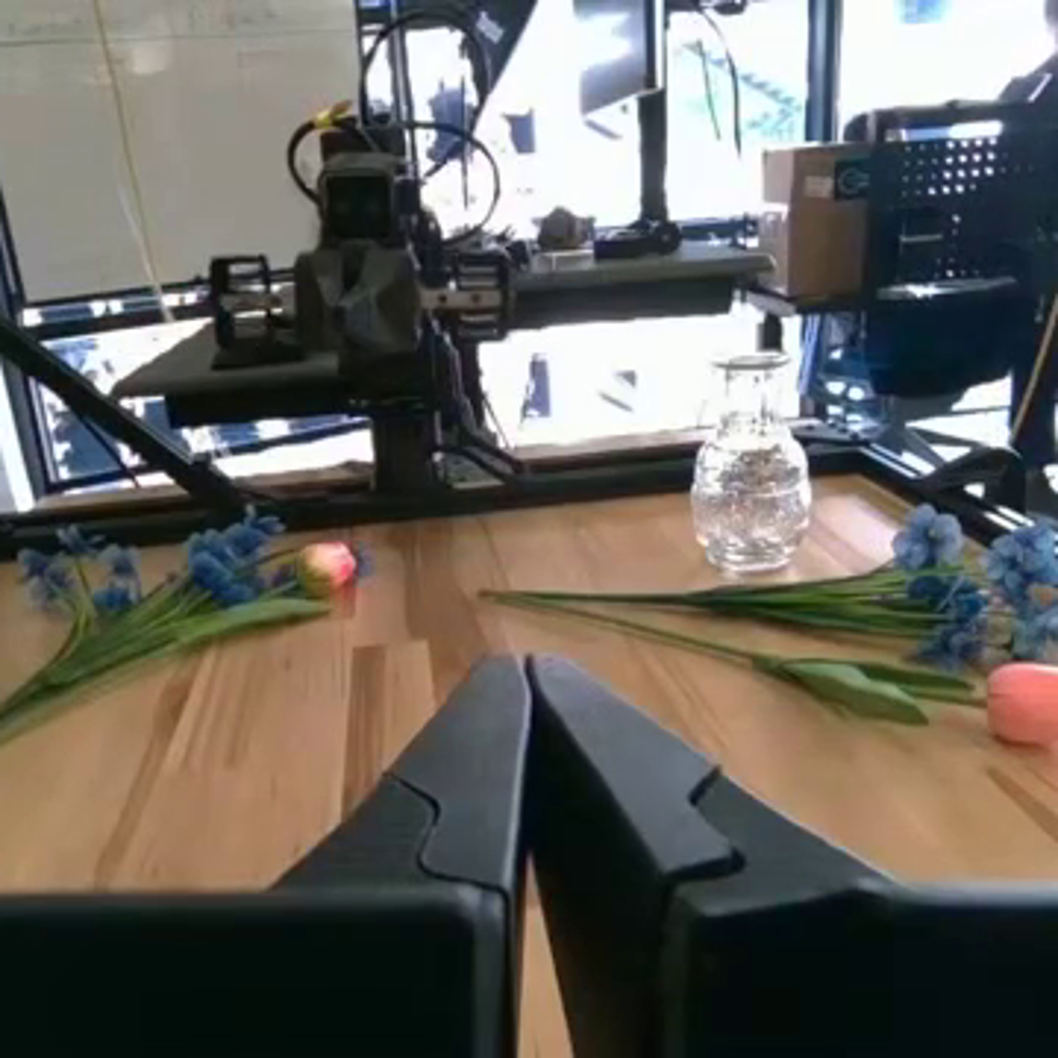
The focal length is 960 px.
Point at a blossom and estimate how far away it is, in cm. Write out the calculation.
Position in the image: (1047, 706)
Edges: (1052, 668), (1052, 742)
Apparent size = 742 - 668 = 74 px
Actual size: about 3.1 cm
Depth = focal length * actual size / apparent size = 960 * 3.1 / 74 = 40.2 cm
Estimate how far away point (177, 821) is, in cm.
41.4
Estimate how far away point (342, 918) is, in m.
0.04
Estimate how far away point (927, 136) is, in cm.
224.5
